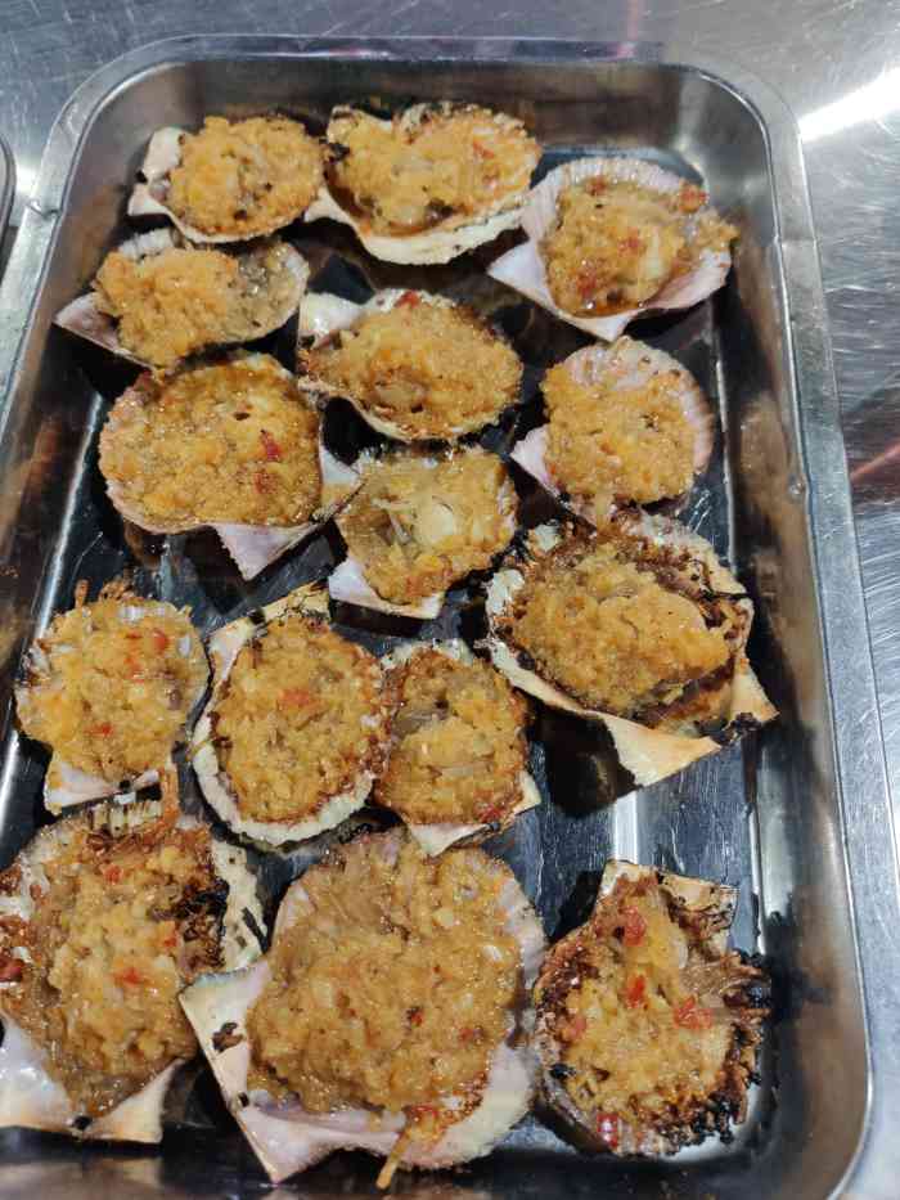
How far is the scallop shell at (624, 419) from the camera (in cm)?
32.9
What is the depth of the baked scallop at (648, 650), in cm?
29.9
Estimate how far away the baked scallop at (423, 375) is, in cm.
36.5
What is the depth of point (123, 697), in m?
0.29
